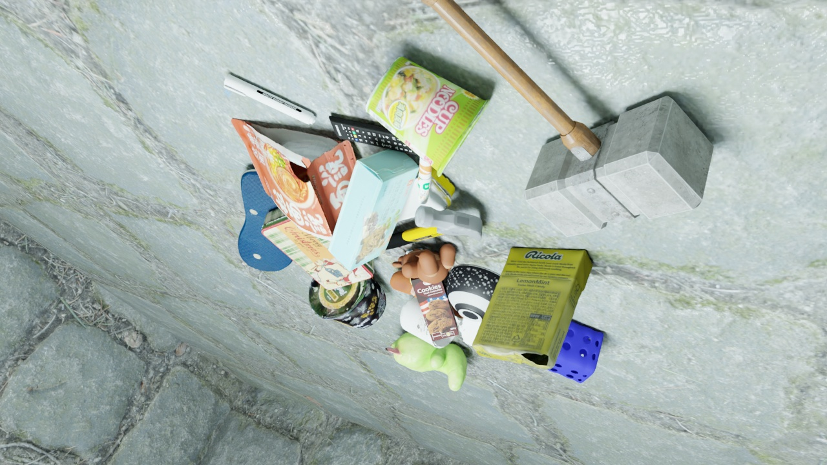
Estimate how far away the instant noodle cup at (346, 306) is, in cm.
120.0
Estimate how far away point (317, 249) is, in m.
1.052
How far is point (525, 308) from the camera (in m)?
0.802
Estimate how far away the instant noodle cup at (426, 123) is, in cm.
64.0
